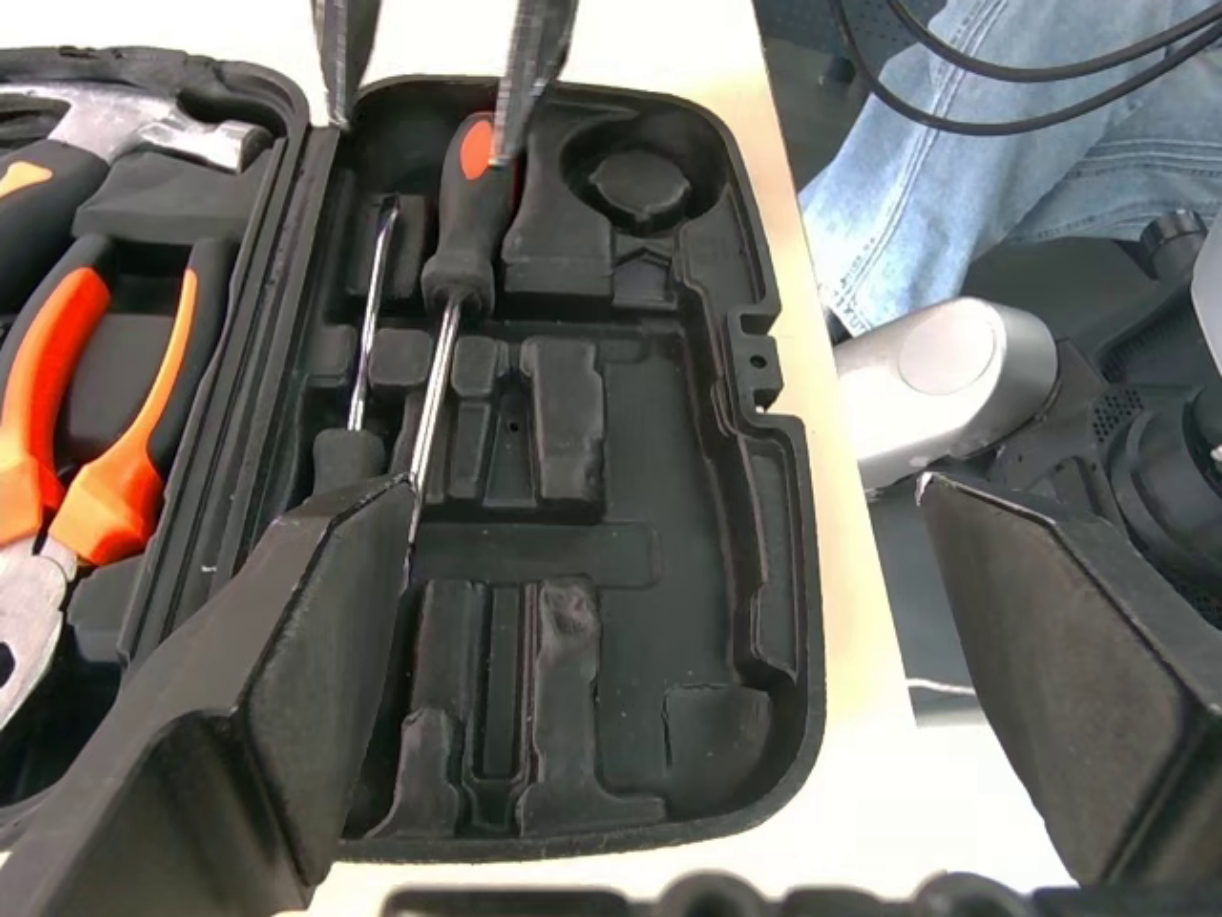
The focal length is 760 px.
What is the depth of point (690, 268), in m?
0.234
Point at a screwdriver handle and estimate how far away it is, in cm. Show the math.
Pixel: (478, 191)
Edges: (440, 208), (506, 221)
Size in pixels = sqrt((506 - 440)**2 + (221 - 208)**2) = 67 px
Physical size ~ 2.1 cm
Depth = focal length * physical size / size in pixels = 760 * 2.1 / 67 = 23.8 cm
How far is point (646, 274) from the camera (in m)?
0.243
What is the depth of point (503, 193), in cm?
24.4
